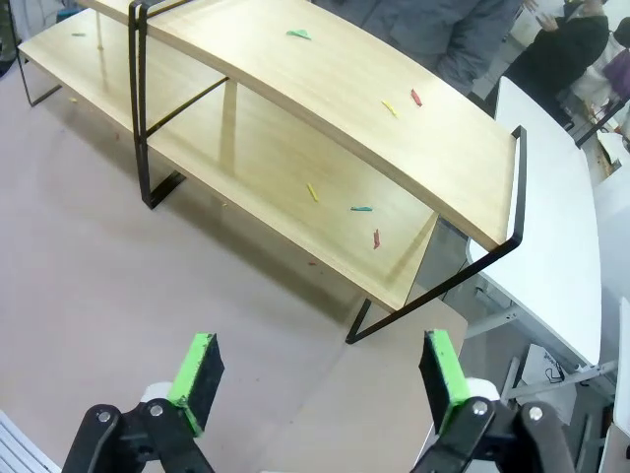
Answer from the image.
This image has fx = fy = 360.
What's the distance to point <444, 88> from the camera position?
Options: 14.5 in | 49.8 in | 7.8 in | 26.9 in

14.5 in

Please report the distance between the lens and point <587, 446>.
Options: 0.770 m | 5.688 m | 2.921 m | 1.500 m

1.500 m

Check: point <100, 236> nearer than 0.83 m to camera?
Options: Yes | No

Yes

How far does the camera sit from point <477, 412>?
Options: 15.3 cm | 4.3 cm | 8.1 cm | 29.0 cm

8.1 cm

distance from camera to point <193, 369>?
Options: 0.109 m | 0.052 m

0.109 m

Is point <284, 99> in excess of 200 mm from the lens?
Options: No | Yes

Yes

